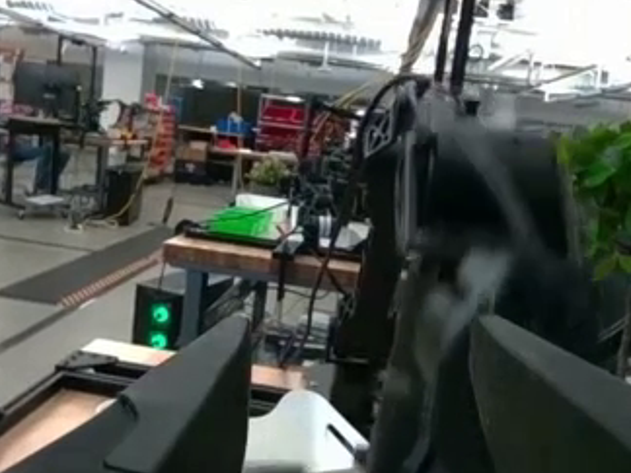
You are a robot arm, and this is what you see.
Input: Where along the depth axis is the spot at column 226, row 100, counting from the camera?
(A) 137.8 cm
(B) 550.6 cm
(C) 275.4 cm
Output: (B) 550.6 cm
